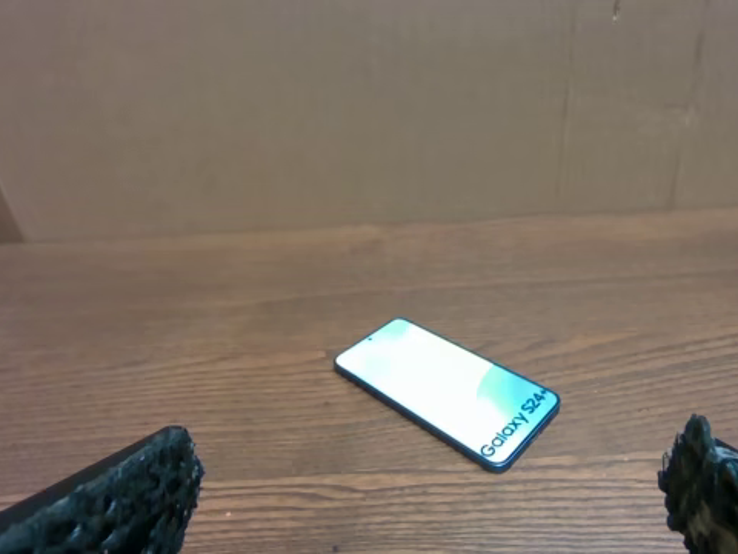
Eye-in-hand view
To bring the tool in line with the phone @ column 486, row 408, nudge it right.
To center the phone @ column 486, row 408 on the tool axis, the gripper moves 30 millimeters right and 150 millimeters down.
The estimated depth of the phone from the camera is 330 millimeters.
